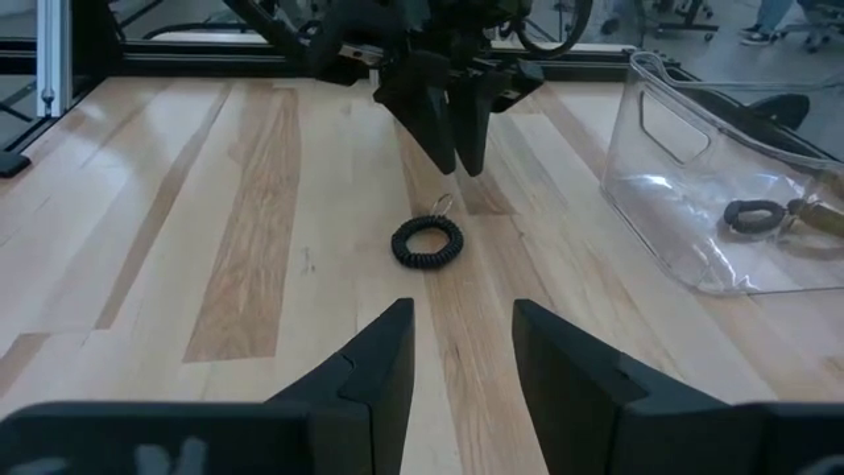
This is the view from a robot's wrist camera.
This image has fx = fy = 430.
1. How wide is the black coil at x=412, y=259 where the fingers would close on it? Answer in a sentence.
A grasp on the black coil at x=412, y=259 requires a jaw opening of about 4.8 cm.
